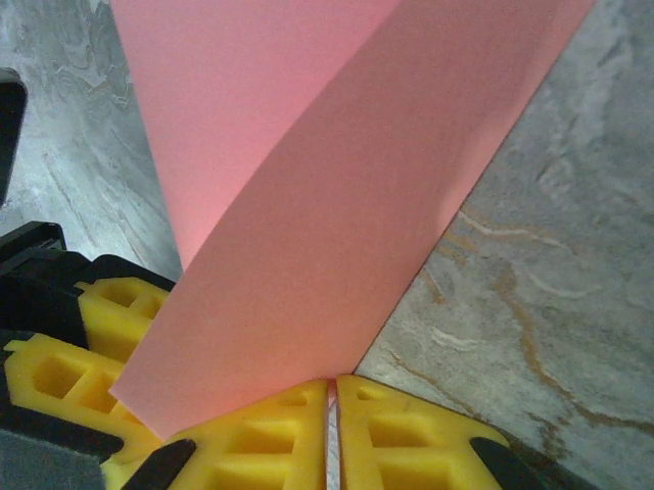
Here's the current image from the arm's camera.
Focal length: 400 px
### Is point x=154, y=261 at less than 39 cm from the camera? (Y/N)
Y

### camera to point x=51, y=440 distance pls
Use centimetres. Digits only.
8.3

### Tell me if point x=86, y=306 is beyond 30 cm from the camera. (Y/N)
N

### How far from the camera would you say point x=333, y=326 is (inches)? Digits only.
3.2

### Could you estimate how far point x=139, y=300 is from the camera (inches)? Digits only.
4.8

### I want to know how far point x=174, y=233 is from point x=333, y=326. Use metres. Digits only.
0.086

